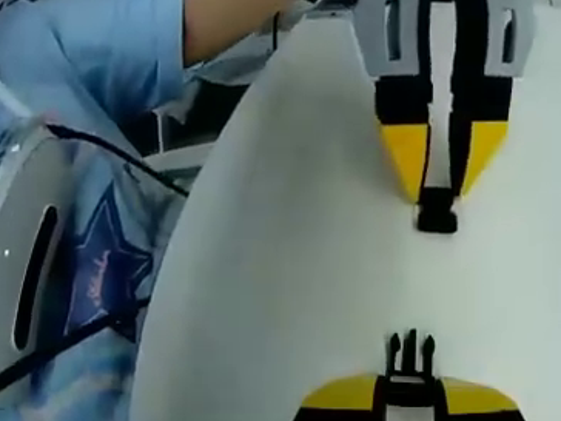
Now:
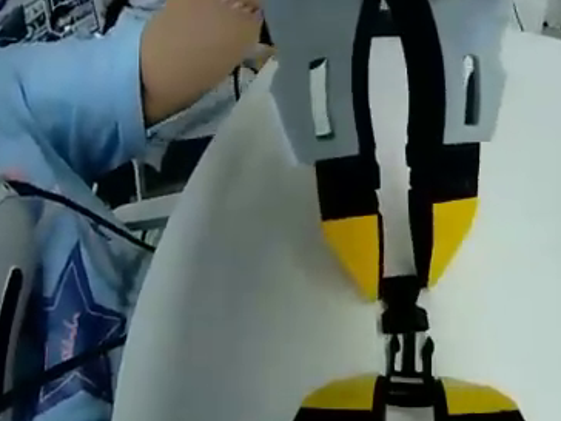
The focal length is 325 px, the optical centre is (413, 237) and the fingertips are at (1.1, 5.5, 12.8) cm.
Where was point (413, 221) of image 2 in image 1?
[452, 139]
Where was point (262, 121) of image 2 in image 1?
[313, 57]
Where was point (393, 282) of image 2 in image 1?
[431, 191]
